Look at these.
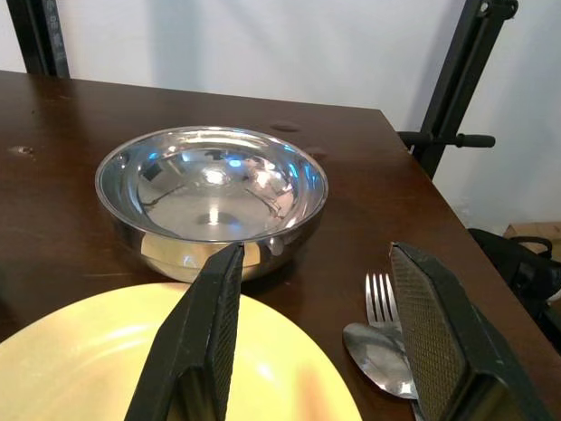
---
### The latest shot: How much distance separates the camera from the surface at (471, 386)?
Approx. 67 millimetres.

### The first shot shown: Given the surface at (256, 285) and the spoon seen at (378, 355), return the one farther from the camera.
The surface at (256, 285).

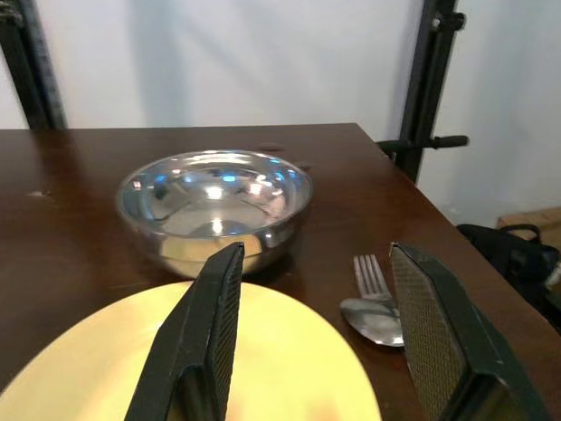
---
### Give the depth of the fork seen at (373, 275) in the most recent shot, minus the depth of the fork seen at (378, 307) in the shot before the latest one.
49 millimetres.

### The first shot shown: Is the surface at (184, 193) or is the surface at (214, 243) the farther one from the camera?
The surface at (184, 193).

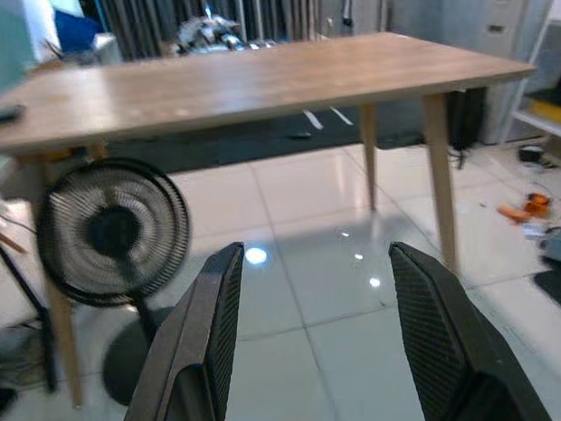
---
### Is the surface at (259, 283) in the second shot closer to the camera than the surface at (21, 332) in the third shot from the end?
No.

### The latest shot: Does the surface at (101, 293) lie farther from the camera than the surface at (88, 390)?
No.

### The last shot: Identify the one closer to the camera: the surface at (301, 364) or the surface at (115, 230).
The surface at (115, 230).

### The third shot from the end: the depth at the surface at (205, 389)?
Approx. 68 millimetres.

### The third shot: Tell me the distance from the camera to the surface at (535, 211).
Approx. 1368 millimetres.

